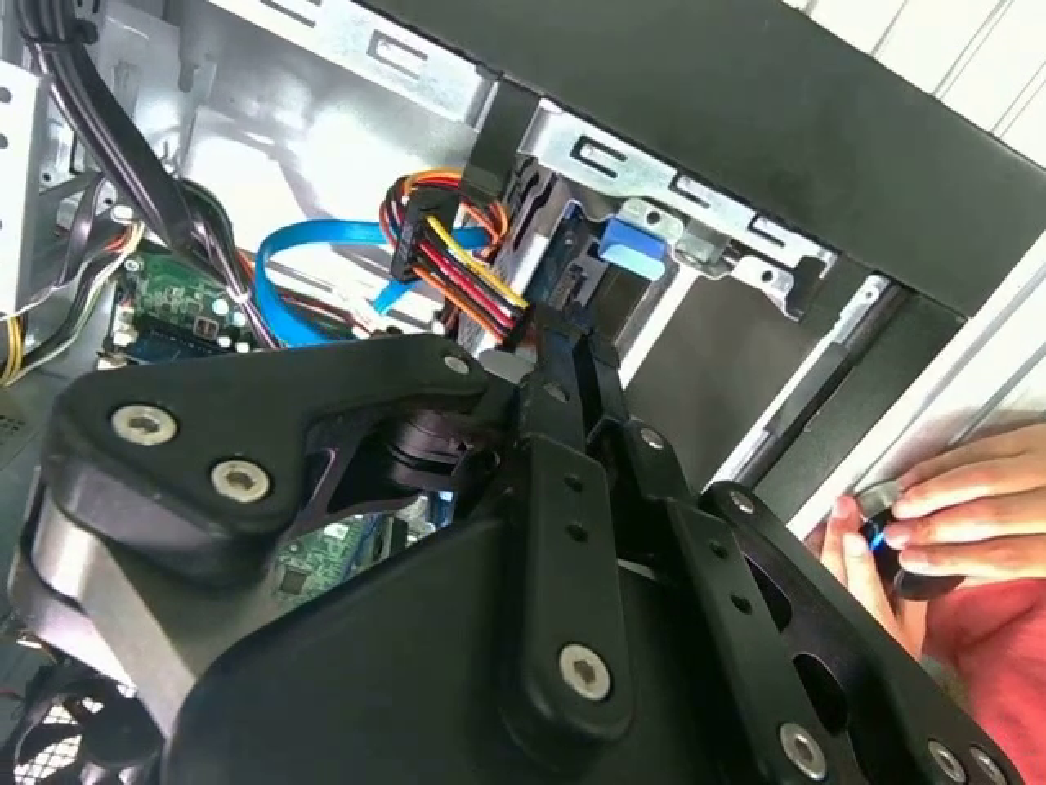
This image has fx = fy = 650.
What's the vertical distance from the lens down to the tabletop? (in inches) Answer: The camera is at 12.6 inches.
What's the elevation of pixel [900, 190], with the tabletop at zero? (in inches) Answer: It's 6.9 inches up.
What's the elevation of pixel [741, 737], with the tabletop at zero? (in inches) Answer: It's 11.1 inches up.
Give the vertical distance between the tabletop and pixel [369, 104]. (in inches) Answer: Its height is 0.0 inches.
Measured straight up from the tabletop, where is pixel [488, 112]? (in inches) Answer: It's 6.7 inches up.
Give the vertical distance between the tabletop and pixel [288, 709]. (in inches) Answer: It's 11.2 inches up.
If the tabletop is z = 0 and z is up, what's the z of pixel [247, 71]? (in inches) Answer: It's 0.0 inches up.
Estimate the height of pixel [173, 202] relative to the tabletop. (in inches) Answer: It's 4.6 inches up.
